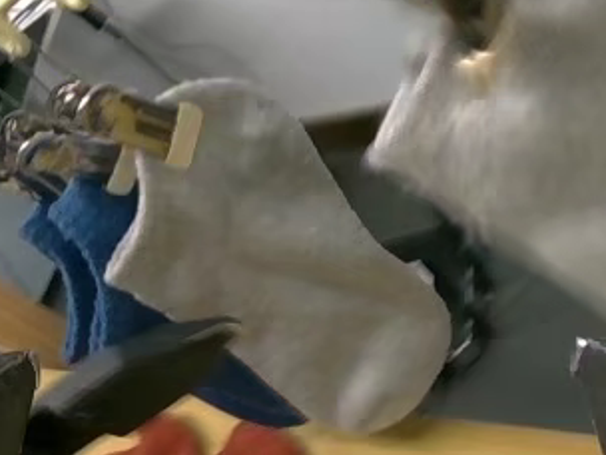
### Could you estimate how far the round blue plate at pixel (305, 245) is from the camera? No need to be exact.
I'd need a view that shows the round blue plate, and this one doesn't.

### Who's farther from the camera here, point (112, 246) or point (359, 342)?
Point (359, 342).

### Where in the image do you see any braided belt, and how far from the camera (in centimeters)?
I can't find the braided belt in this picture.

### What's the straight distance from the clipped grey sock at pixel (282, 274) over to point (294, 398)? No need to be exact.
Approximately 6 centimeters.

